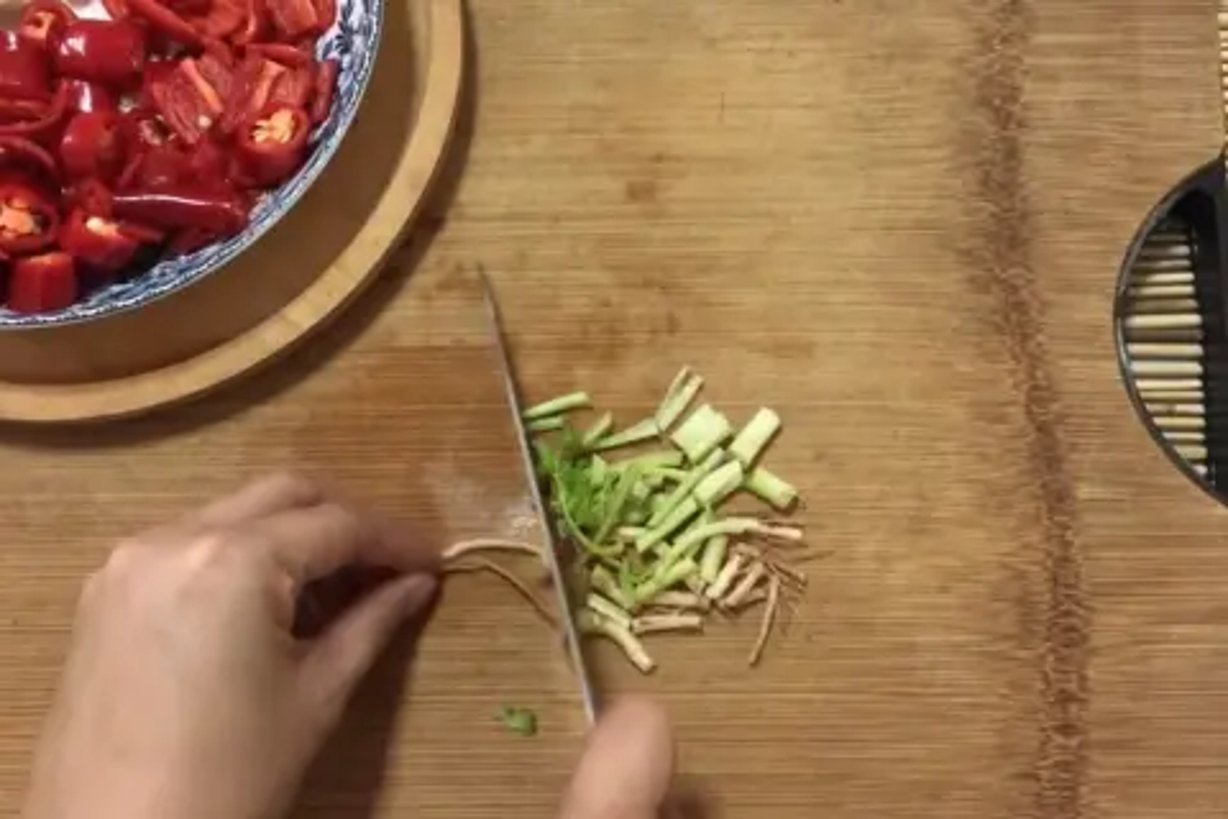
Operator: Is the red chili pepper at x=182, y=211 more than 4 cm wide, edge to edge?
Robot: No.
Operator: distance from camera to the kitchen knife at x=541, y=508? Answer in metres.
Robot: 1.073 m.
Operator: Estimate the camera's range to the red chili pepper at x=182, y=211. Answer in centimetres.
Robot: 108.5 cm.
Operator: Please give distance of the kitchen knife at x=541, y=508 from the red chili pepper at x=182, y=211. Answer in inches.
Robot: 7.4 in.
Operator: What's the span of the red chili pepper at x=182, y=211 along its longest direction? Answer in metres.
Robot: 0.053 m.
